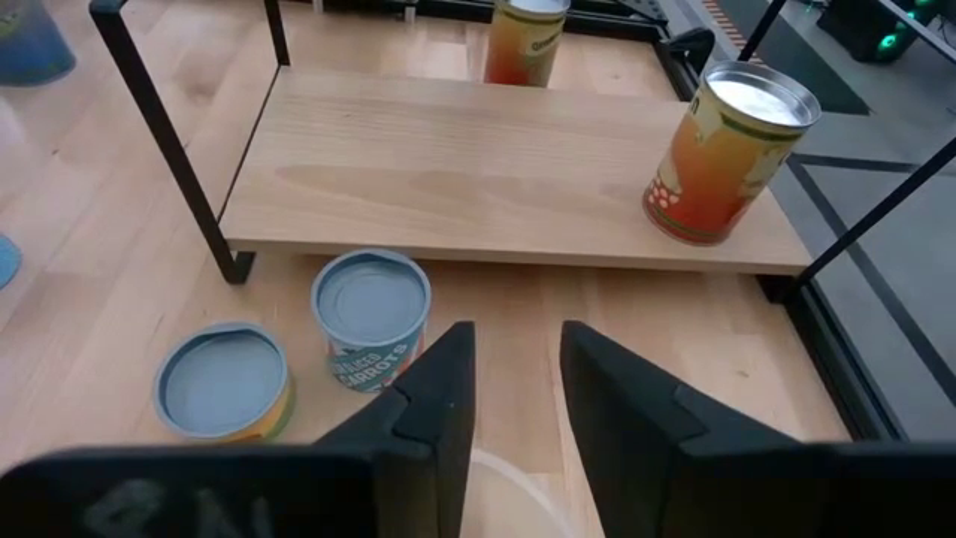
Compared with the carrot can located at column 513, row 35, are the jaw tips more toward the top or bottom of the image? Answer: bottom
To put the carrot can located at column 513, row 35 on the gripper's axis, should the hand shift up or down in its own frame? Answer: up
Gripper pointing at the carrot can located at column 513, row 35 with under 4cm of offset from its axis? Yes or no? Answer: no
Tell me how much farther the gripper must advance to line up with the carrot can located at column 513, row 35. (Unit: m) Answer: 0.367
